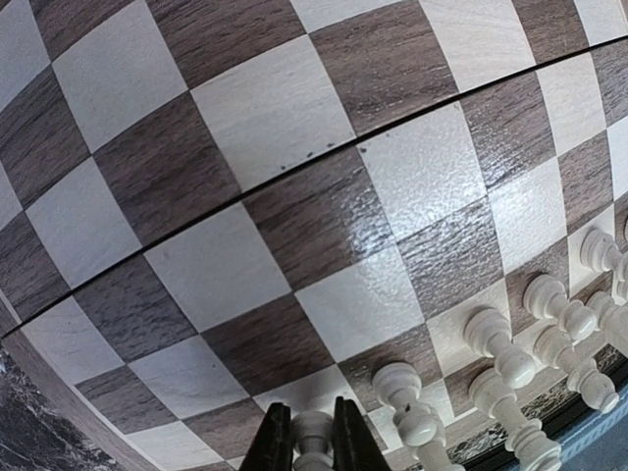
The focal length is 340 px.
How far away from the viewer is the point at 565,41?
7.1 centimetres

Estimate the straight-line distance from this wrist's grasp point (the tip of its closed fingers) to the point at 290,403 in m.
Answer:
0.014

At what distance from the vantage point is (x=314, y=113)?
75mm

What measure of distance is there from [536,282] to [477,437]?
0.132 m

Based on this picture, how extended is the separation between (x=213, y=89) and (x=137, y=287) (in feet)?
0.184

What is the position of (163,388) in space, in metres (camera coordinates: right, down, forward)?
(-0.048, 0.051, 0.098)

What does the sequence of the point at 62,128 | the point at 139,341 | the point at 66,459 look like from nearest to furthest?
1. the point at 62,128
2. the point at 139,341
3. the point at 66,459

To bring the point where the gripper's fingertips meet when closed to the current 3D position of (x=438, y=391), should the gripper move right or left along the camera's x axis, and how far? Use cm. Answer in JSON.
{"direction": "right", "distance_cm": 4.7}

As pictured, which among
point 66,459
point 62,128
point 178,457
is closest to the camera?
point 62,128

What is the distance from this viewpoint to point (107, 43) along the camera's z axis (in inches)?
2.53

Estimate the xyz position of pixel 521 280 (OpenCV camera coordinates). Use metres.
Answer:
(0.073, 0.015, 0.097)

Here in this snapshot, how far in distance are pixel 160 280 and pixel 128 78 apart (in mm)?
53

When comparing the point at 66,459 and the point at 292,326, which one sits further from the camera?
the point at 66,459

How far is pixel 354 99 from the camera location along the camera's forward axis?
0.075 meters

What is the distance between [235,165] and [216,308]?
0.130 ft

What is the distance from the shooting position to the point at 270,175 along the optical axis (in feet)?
0.260

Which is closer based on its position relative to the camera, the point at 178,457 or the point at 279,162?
the point at 279,162

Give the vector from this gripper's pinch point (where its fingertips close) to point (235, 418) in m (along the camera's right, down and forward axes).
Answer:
(-0.027, 0.010, 0.013)

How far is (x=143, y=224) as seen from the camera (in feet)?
0.262

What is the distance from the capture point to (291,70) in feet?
0.234

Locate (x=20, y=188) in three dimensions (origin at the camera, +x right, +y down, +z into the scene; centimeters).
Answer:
(-8.3, -1.4, 7.3)

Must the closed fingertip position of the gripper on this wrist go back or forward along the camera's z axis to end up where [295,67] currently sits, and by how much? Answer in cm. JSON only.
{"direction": "back", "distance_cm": 2.1}

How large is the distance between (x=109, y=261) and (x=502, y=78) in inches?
4.73

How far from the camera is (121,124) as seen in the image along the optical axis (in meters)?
0.071

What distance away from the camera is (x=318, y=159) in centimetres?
7.9

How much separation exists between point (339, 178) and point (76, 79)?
7.3 cm

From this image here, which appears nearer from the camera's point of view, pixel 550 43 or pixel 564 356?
pixel 550 43
